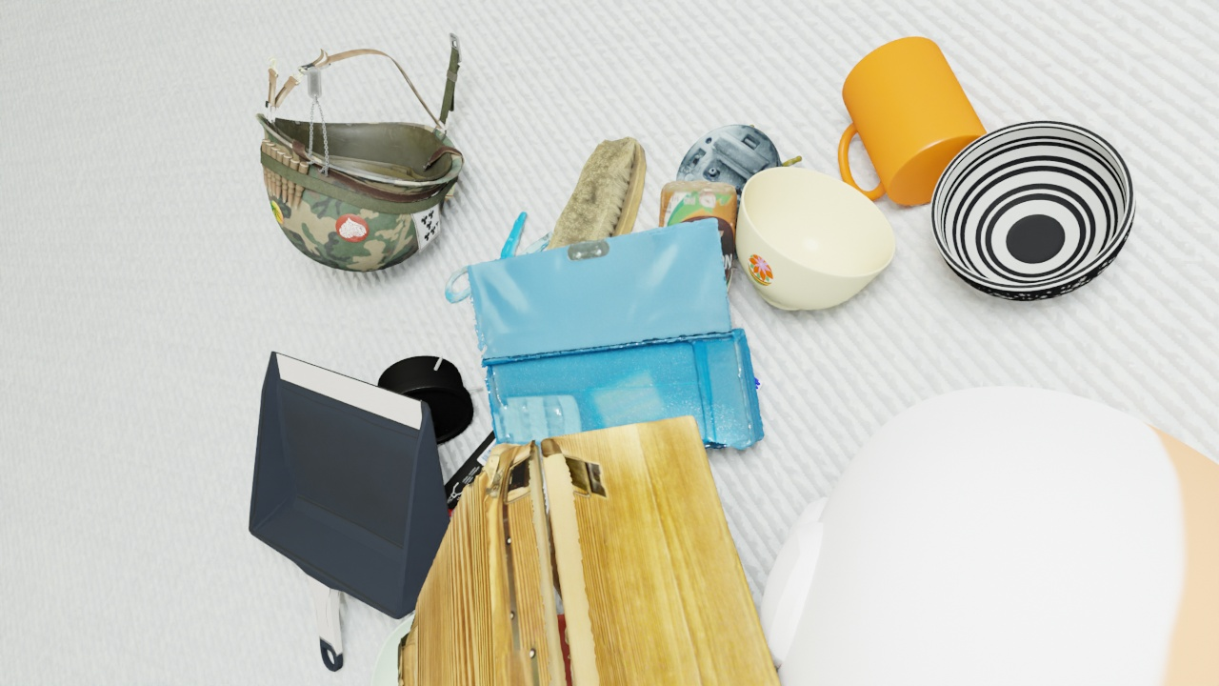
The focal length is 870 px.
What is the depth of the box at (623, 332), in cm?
68.8
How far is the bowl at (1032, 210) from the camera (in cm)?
59.0
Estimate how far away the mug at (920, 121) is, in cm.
66.0
